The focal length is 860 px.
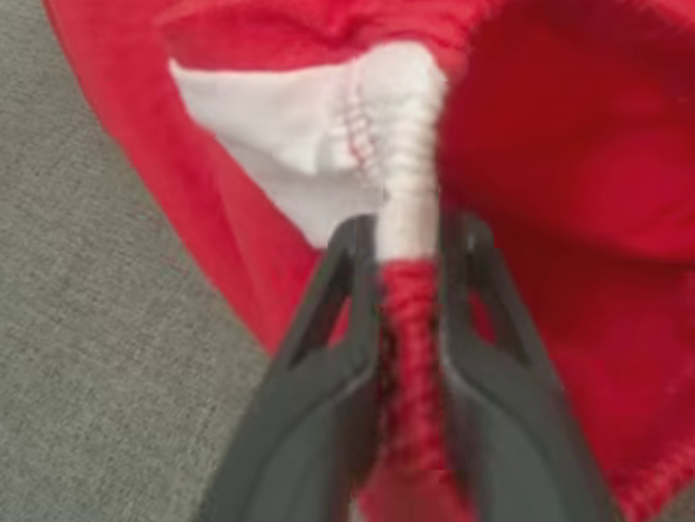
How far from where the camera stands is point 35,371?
0.662 ft

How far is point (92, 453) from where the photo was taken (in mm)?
184

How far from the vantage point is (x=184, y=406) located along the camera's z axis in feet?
0.597

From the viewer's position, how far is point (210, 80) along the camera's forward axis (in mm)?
123

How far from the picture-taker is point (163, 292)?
20.2 centimetres

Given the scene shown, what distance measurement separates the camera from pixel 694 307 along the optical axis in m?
0.143
